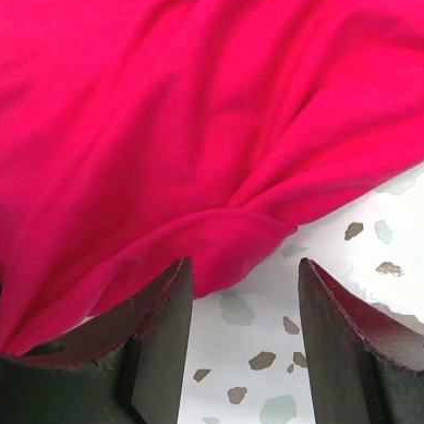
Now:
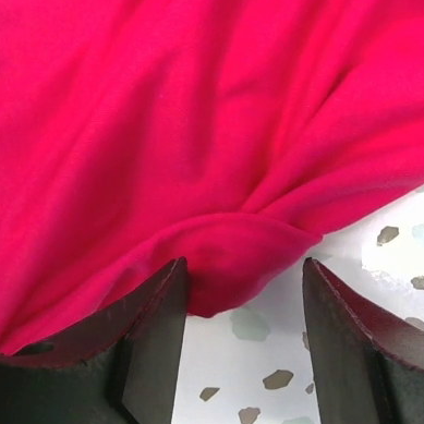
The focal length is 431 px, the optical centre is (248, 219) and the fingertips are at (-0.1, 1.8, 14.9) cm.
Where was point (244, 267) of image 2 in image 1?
[230, 255]
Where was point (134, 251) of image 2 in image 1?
[136, 243]
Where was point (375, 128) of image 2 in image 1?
[338, 137]
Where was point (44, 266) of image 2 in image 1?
[62, 256]
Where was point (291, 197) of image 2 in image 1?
[270, 194]
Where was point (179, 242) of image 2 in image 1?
[176, 235]
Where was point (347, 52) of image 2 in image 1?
[313, 77]
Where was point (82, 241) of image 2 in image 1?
[94, 235]
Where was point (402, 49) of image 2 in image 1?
[358, 74]
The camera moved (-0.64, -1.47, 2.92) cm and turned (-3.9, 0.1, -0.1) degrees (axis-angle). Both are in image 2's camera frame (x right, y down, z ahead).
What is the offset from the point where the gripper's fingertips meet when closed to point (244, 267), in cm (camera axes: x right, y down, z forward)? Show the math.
In image 1: (230, 255)
Lens distortion: small
Without the rotation = (230, 255) rotated by (3.9, -0.1, 0.1) degrees = (229, 226)
Parallax in y = 226 − 267 = -41 px
Pixels from centre = 226 − 219 = 7 px
Depth = (focal length × move down − pixels from centre × move ahead) / parallax = (431 × (-1.47) − 7 × 2.92) / (-41) = (-633.57 − 20.44) / (-41) = -654.01 / (-41) = 16.0 cm
Right of the camera = (x − centre x) × depth / focal length = (244 − 248) × 16.0 / 431 = -0.1 cm
Down from the camera = (y − centre y) × depth / focal length = (267 − 219) × 16.0 / 431 = 1.8 cm
Offset = (right, down, depth) − fingertips = (-0.1, 1.8, 16.0) − (-0.1, 1.8, 14.9) = (0.0, 0.0, 1.1) cm
If I closed now, would that point be between the fingertips? maybe
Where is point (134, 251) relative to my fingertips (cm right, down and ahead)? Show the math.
In image 1: (136, 243)
Lens distortion: small
Without the rotation = (136, 243) rotated by (3.9, -0.1, 0.1) degrees = (135, 213)
Parallax in y = 213 − 251 = -38 px
Pixels from centre = 213 − 219 = -6 px
Depth = (focal length × move down − pixels from centre × move ahead) / parallax = (431 × (-1.47) − (-6) × 2.92) / (-38) = (-633.57 − (-17.52)) / (-38) = -616.05 / (-38) = 16.2 cm
Right of the camera = (x − centre x) × depth / focal length = (134 − 248) × 16.2 / 431 = -4.3 cm
Down from the camera = (y − centre y) × depth / focal length = (251 − 219) × 16.2 / 431 = 1.2 cm
Offset = (right, down, depth) − fingertips = (-4.3, 1.2, 16.2) − (-0.1, 1.8, 14.9) = (-4.2, -0.6, 1.3) cm
If I closed now, would that point be between the fingertips? maybe
